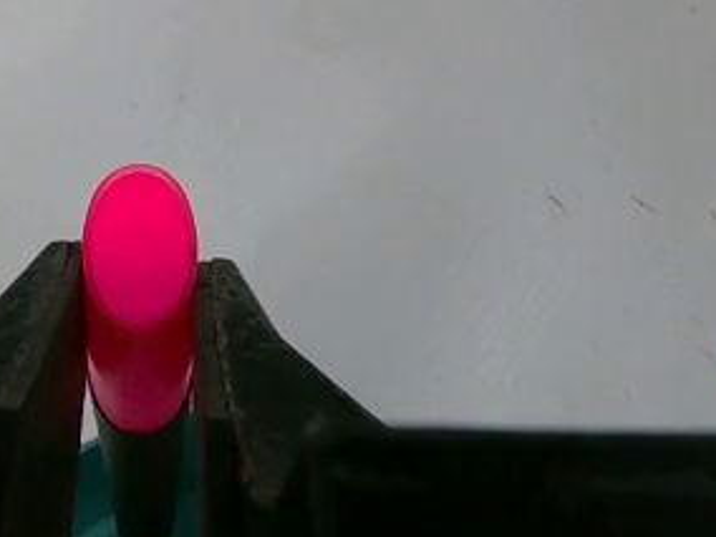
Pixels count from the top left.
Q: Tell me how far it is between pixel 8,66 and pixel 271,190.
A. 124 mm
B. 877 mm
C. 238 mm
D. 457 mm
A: A
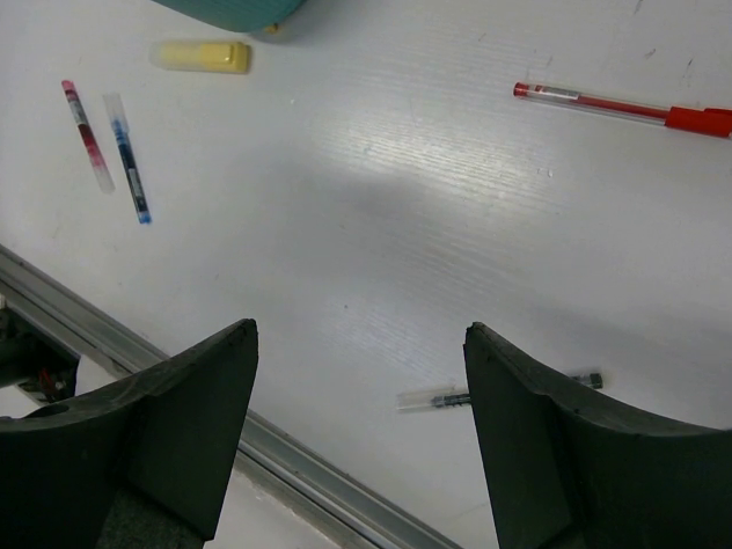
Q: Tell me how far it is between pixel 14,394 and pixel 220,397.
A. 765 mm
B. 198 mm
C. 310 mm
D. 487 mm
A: A
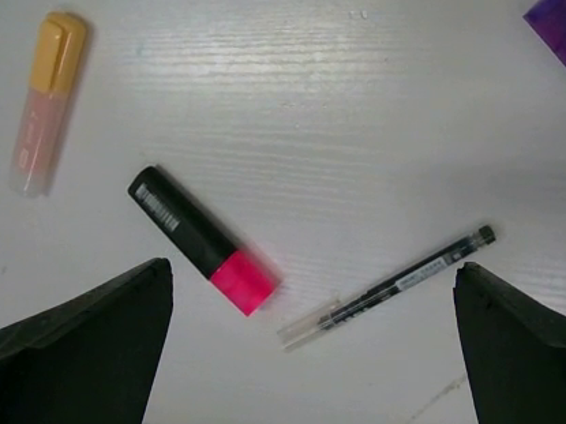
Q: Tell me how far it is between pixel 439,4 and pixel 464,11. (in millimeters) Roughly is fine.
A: 12 mm.
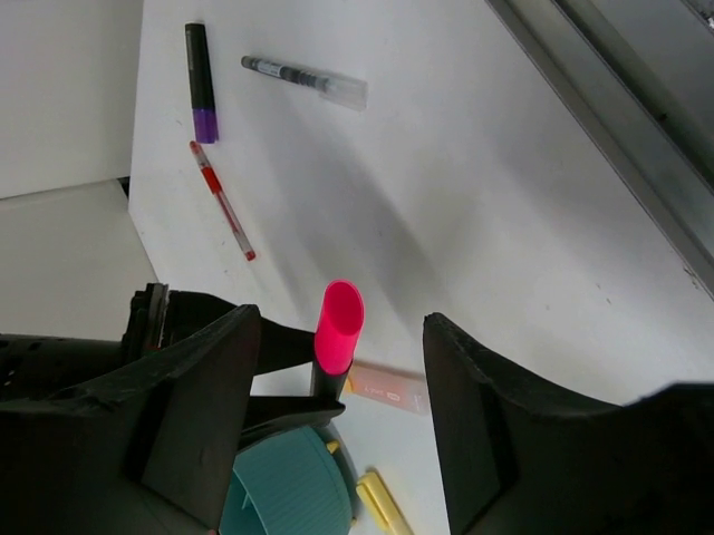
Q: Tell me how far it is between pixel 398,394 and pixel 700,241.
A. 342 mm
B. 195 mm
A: B
